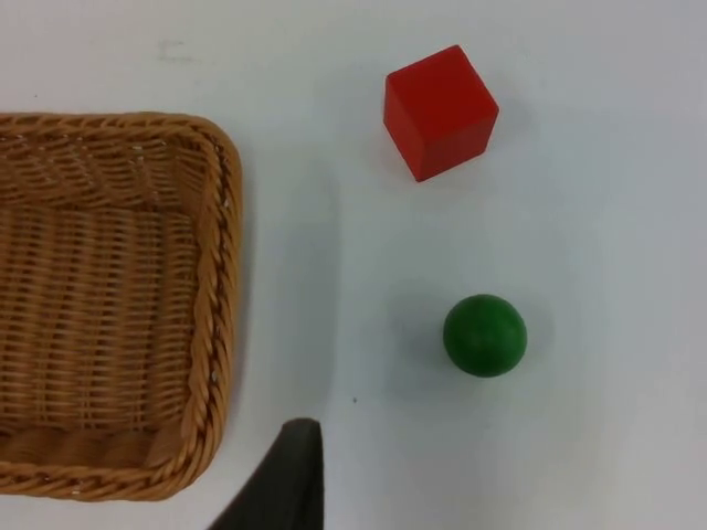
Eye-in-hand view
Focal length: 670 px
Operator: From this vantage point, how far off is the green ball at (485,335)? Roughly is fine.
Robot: 0.34 m
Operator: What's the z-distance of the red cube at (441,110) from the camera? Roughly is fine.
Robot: 0.38 m
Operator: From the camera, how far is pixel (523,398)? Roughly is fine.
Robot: 0.37 m
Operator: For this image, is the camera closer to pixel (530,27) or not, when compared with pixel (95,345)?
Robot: no
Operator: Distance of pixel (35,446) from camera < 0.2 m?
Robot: no
